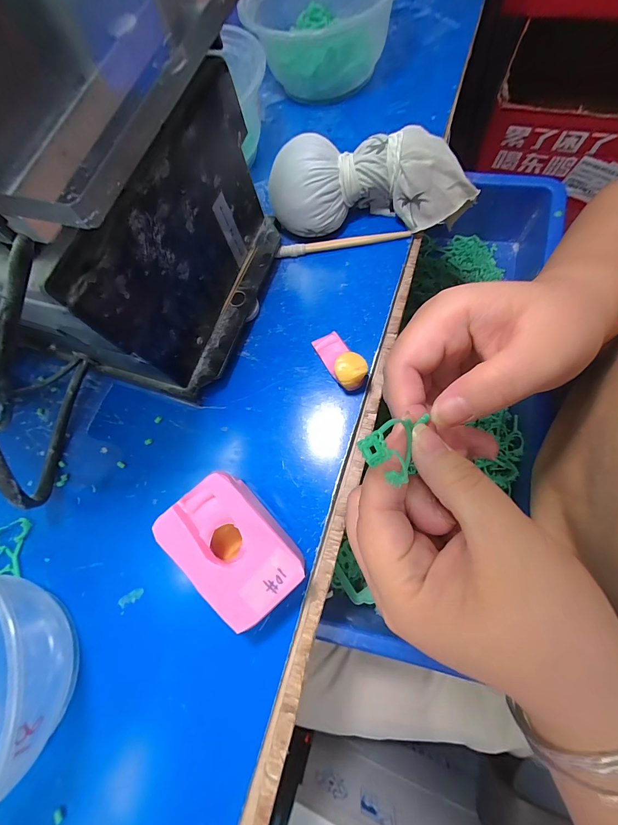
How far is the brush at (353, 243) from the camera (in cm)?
25.8
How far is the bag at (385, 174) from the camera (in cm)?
24.8
